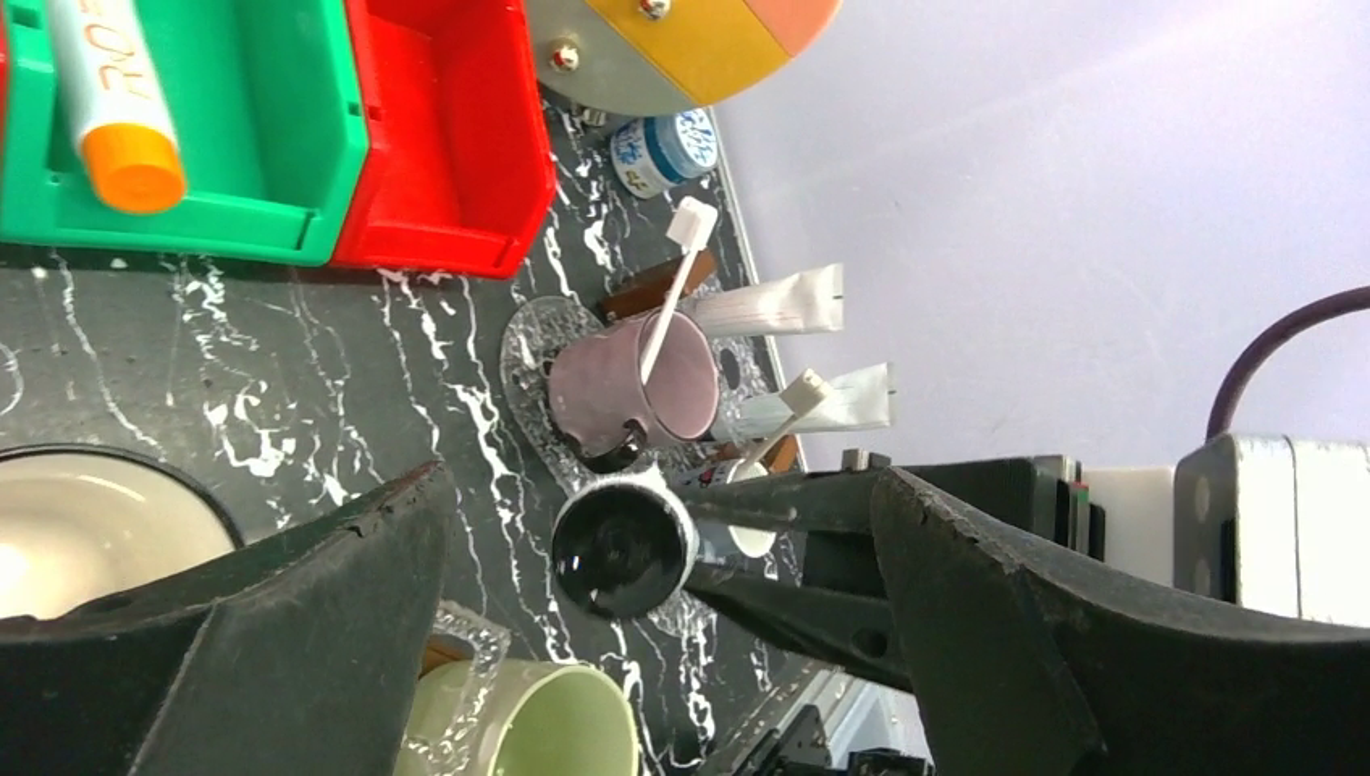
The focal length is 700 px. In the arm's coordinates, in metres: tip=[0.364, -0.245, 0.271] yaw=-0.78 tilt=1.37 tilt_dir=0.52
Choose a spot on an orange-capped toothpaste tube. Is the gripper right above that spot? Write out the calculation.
Orange-capped toothpaste tube: at (107, 73)
Going straight down, the gripper lands at: (652, 479)
Gap right in the image ≈ -0.084 m
Gap up in the image ≈ 0.159 m
Image right, in the arm's axes = (cos(yaw), sin(yaw)) = (cos(-0.78), sin(-0.78)) = (0.711, -0.703)
Image up, in the arm's axes = (-sin(yaw), cos(yaw)) = (0.703, 0.711)
Move = gap right * image right + gap up * image up = -0.084 * (0.711, -0.703) + 0.159 * (0.703, 0.711) = (0.052, 0.172) m
Target = tip + move = (0.364, -0.245) + (0.052, 0.172) = (0.416, -0.073) m
Length of the move = sqrt(0.052^2 + 0.172^2) = 0.180 m
Lined up (within 0.02 m)? 0.180 >= 0.02, so no
